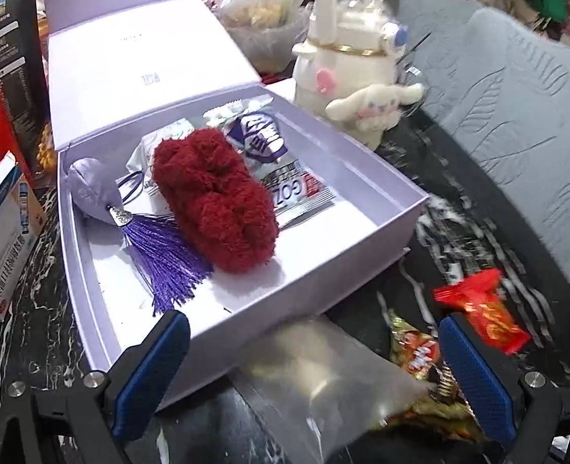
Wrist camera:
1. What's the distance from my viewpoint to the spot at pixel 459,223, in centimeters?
26.2cm
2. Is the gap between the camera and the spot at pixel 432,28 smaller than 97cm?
yep
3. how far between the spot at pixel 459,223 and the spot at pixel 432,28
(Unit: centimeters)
71.0cm
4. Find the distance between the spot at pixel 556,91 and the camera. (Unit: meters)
0.290m
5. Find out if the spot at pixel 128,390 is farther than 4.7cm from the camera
yep
